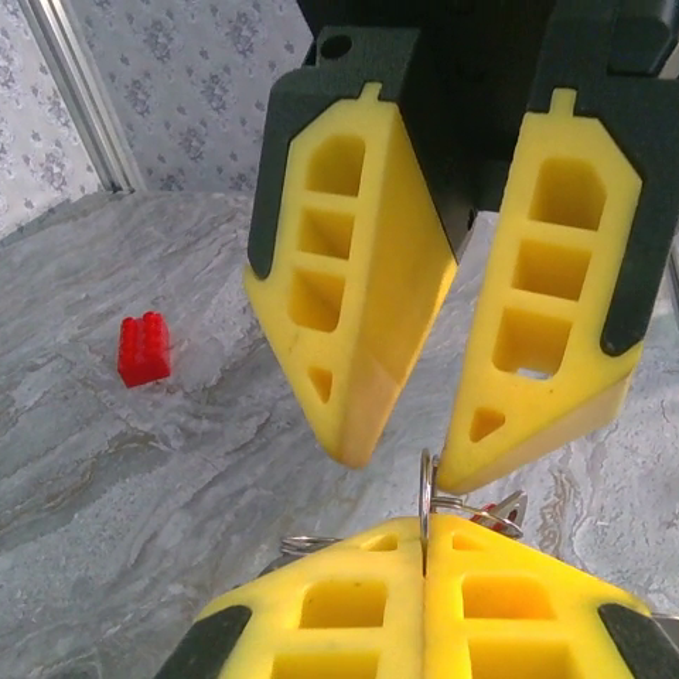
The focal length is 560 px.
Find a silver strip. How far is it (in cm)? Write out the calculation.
Pixel: (74, 74)
Opposite edges: (66, 101), (99, 85)
Apparent size = sqrt((99 - 66)^2 + (101 - 85)^2) = 37 px
True size: about 4.8 cm
Depth = focal length * true size / apparent size = 560 * 4.8 / 37 = 72.6 cm
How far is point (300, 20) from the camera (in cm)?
63.2
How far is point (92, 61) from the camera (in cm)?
71.6
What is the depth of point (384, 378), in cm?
11.0
